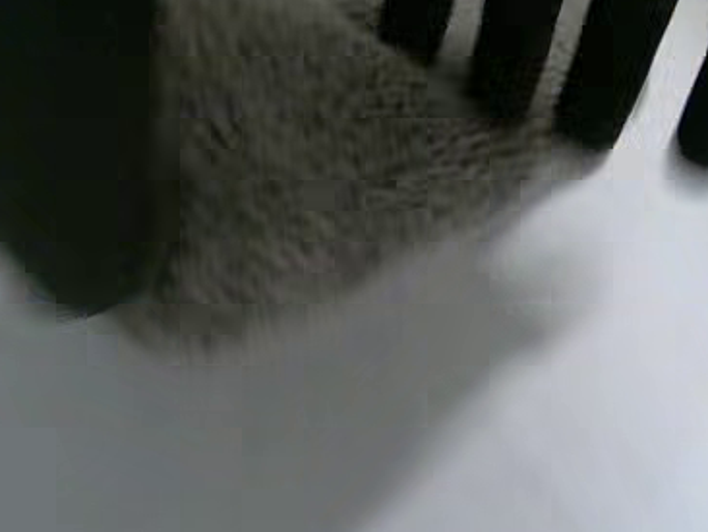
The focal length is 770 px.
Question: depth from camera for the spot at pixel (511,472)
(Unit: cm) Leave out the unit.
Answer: 16.5

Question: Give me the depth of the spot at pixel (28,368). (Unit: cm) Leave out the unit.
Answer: 12.6

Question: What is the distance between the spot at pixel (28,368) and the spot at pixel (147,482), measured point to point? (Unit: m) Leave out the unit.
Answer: 0.027

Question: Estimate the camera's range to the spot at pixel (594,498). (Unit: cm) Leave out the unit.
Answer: 17.4

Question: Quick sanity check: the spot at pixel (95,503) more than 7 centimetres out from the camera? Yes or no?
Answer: Yes

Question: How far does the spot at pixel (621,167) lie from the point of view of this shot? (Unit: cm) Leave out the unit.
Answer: 29.6

